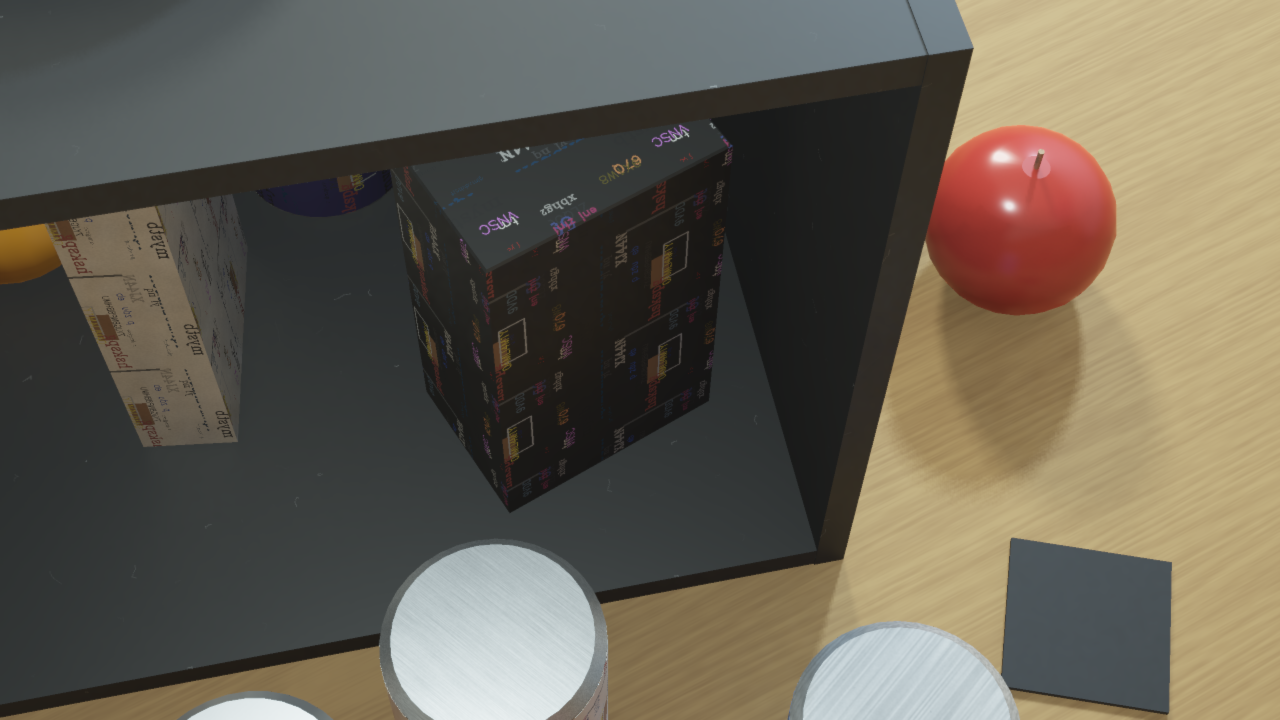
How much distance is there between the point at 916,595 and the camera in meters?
0.727

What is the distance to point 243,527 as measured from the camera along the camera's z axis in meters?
0.725

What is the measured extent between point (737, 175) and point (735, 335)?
0.224ft

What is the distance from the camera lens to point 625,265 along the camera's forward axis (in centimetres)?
63.2

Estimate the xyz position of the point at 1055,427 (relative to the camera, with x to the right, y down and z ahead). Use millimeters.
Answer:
(172, 28, 768)

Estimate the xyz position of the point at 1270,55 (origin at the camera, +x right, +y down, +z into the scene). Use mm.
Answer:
(298, -144, 874)

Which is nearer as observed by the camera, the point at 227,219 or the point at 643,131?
the point at 643,131

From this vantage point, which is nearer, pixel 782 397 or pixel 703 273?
pixel 703 273

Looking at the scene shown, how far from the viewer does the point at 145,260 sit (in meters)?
0.632

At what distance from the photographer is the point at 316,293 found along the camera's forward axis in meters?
0.782

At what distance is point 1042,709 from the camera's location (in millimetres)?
704

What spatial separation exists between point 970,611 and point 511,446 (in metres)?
0.193

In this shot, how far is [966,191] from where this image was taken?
750 millimetres

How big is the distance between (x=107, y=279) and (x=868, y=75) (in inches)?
11.70

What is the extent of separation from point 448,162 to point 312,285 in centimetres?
19.6

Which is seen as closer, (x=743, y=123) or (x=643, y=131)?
(x=643, y=131)

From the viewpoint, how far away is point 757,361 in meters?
0.768
